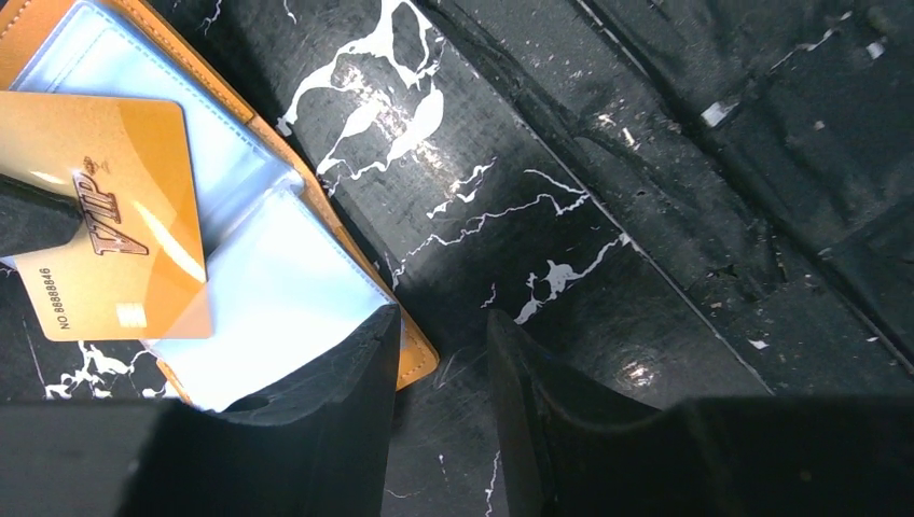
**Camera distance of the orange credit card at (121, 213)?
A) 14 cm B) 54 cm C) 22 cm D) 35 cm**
A

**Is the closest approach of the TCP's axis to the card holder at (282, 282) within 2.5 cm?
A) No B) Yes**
A

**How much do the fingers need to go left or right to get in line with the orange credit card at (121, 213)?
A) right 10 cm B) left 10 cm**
B

